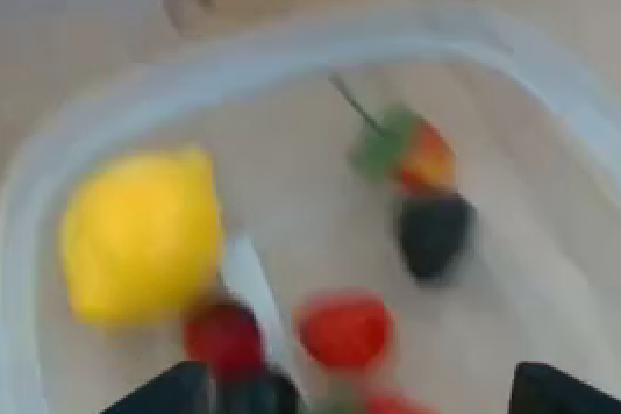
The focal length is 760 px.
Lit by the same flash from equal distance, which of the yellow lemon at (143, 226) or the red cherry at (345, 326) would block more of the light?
the yellow lemon
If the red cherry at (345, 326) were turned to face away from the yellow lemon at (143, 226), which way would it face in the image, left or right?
right
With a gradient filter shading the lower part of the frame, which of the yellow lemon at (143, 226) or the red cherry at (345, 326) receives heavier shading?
the red cherry
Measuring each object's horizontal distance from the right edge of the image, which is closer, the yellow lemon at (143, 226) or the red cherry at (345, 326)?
the red cherry
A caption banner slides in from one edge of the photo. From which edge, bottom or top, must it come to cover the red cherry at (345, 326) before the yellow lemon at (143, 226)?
bottom
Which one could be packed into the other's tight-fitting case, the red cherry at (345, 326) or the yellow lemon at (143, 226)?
the red cherry
